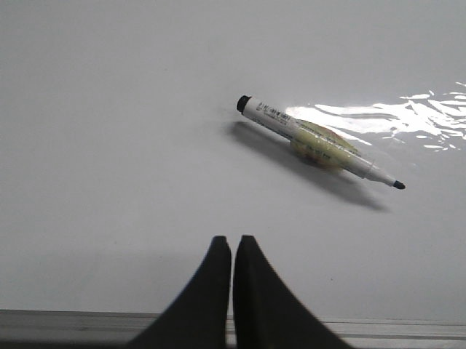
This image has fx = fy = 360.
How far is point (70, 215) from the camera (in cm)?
25.9
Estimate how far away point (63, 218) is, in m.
0.259
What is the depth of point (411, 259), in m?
0.247
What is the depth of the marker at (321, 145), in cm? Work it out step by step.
True size ≈ 13.2 cm
Endpoints: (236, 105), (406, 186)
Apparent size = √((406 - 236)² + (186 - 105)²) = 188 px
Depth = focal length × true size / apparent size = 360 × 13.2 / 188 = 25.3 cm
